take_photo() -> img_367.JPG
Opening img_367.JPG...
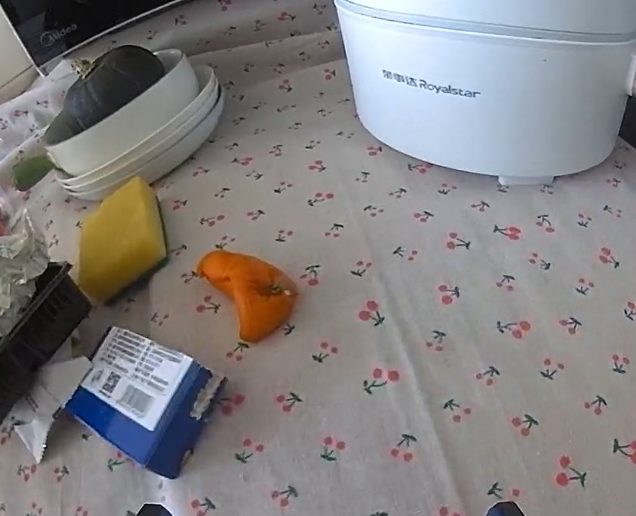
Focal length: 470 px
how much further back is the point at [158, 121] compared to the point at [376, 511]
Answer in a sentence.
The point at [158, 121] is more remote from the camera than the point at [376, 511] by 18.7 cm.

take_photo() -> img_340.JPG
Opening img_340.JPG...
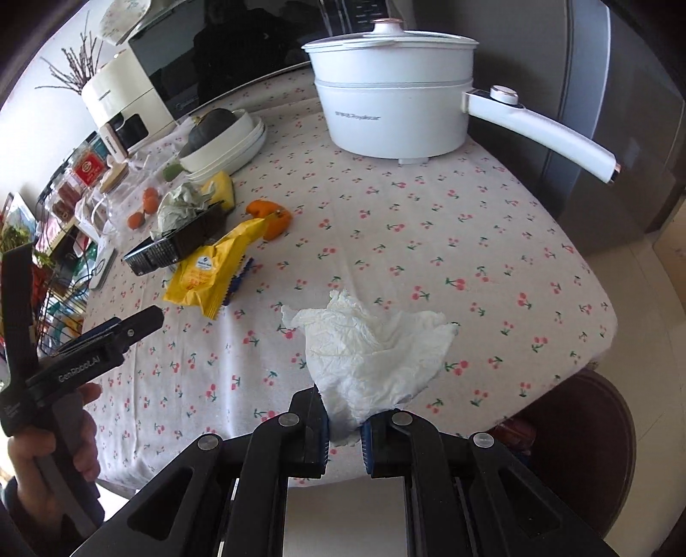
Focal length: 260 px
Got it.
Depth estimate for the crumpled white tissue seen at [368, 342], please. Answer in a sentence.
The distance between the camera and the crumpled white tissue seen at [368, 342] comes out to 9.3 cm.

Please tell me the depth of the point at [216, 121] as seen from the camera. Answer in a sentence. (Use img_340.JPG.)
From the look of it, the point at [216, 121] is 32.8 cm from the camera.

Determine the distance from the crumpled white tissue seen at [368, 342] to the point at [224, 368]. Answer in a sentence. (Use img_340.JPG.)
As the crow flies, the crumpled white tissue seen at [368, 342] to the point at [224, 368] is 19.4 cm.

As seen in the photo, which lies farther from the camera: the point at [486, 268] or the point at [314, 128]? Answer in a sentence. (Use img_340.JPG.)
Between the point at [314, 128] and the point at [486, 268], the one that lies farther from the camera is the point at [314, 128].

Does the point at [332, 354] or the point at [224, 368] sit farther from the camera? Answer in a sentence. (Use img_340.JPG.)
Comparing how far the point at [332, 354] and the point at [224, 368] are from the camera, the farther is the point at [224, 368].

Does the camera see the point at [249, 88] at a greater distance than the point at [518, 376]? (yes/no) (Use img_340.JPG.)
Yes

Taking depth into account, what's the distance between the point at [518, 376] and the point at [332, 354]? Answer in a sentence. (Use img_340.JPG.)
The Euclidean distance from the point at [518, 376] to the point at [332, 354] measures 16.1 cm.

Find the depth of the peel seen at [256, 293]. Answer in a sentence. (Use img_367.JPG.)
In camera coordinates, the peel seen at [256, 293] has a depth of 24.4 cm.

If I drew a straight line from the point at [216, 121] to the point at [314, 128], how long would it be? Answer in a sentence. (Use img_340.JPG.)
From the point at [216, 121] to the point at [314, 128] it is 18.1 cm.

